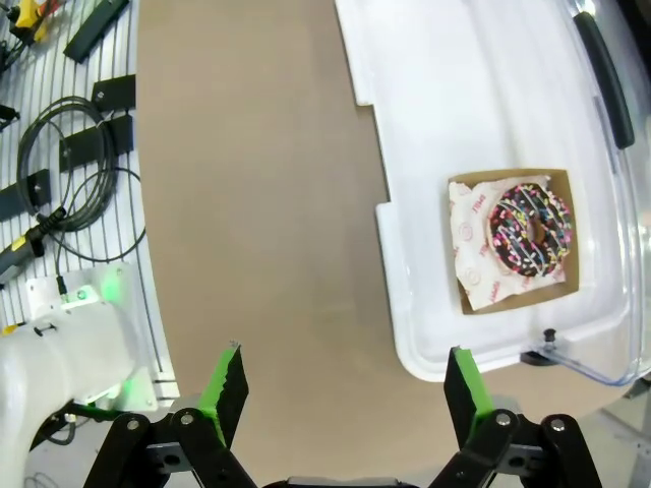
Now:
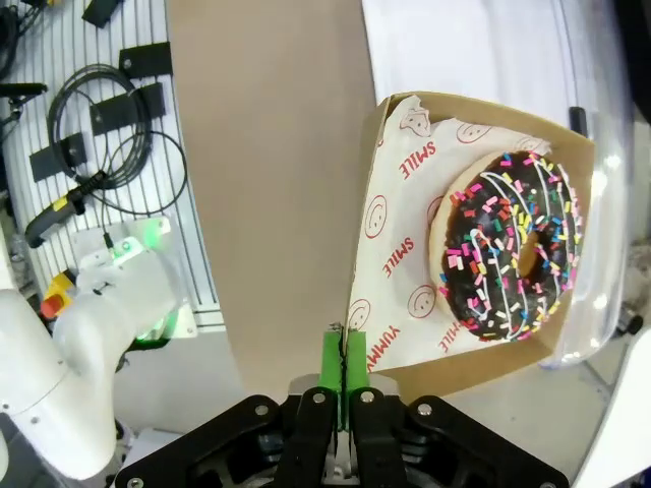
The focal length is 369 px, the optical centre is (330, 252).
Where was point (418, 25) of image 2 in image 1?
[398, 21]
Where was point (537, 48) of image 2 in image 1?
[528, 40]
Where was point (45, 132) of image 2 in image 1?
[14, 168]
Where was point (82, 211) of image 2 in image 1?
[41, 255]
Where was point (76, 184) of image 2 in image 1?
[37, 223]
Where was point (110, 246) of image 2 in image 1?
[63, 292]
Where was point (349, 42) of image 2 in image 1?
[324, 40]
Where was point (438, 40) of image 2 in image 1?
[422, 34]
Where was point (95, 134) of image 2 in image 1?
[61, 171]
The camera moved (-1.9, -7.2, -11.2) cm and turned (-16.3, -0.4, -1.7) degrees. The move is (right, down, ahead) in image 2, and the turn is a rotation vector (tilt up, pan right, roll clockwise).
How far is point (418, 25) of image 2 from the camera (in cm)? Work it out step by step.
Same point in image 1: (398, 21)
Lens distortion: too large to triangulate
Depth ≈ 37.7 cm
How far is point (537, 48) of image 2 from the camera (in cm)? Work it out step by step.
Same point in image 1: (528, 40)
Lens distortion: too large to triangulate
Depth ≈ 37.7 cm
